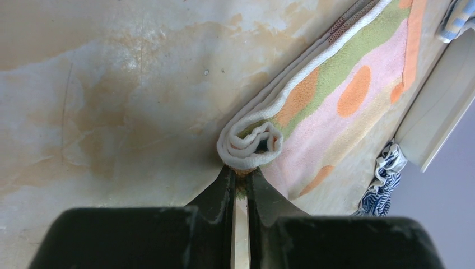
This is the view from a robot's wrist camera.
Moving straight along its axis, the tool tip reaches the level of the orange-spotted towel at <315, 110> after 0.05 m.
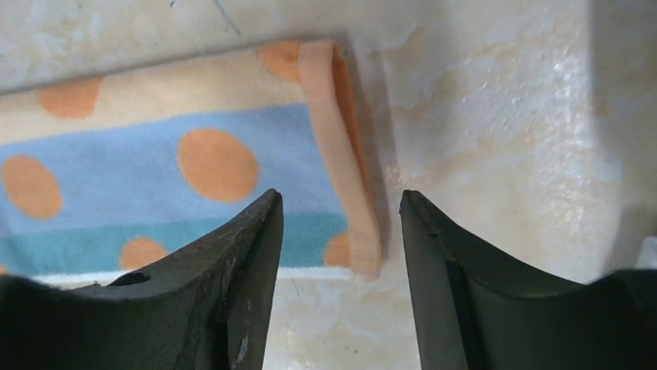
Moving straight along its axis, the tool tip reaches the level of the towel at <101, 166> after 0.06 m.
